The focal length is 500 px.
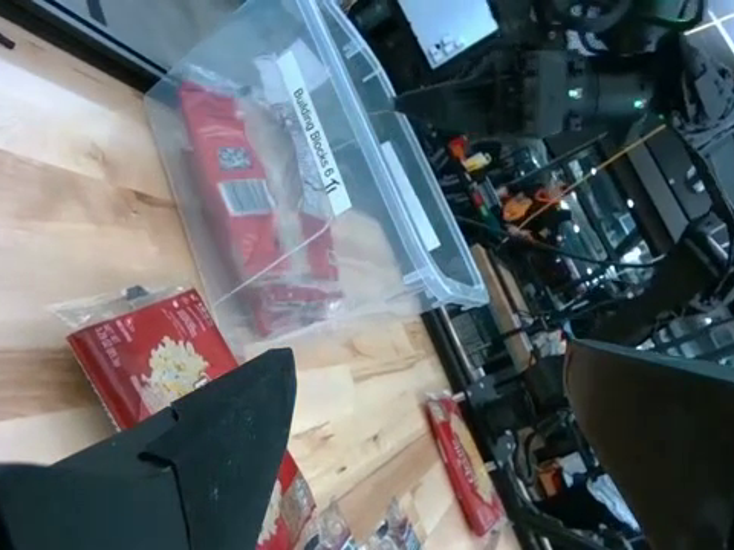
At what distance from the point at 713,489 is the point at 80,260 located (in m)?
0.280

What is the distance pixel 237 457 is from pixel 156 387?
0.182 m

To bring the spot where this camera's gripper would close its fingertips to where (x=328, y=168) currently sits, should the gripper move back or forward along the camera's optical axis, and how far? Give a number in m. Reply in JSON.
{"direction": "forward", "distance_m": 0.187}

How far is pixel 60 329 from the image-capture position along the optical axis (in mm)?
232

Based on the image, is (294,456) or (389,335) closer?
(294,456)

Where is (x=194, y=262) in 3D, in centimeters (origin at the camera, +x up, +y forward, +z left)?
(0.9, 34.1, 11.7)

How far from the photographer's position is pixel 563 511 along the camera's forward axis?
709 mm

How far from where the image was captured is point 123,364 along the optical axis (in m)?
0.226

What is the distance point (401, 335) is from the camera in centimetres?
66.0

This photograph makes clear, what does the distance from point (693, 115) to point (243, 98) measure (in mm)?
368

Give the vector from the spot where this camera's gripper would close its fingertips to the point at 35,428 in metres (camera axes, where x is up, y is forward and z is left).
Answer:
(-0.042, 0.092, 0.147)

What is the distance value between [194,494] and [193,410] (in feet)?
0.045

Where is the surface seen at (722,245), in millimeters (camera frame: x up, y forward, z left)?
(32, 513, -379)

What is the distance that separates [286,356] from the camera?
0.104 meters

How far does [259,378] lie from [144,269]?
0.784ft

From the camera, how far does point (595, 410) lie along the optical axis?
0.090 metres

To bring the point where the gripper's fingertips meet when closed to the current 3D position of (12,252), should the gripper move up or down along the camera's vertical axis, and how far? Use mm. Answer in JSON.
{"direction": "up", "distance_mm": 30}

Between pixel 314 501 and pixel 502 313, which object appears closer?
pixel 314 501

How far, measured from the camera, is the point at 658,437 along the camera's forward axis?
7.3cm

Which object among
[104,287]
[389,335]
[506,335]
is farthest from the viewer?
[506,335]

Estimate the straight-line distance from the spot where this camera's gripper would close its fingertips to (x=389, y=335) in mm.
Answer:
517

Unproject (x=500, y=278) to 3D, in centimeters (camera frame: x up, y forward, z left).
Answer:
(-1.8, 225.6, -61.5)

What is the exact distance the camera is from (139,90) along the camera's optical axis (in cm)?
37.1

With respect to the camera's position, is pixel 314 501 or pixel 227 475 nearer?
pixel 227 475

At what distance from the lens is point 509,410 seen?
0.750 metres

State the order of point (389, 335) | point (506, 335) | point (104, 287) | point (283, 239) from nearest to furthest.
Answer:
point (104, 287) < point (283, 239) < point (389, 335) < point (506, 335)
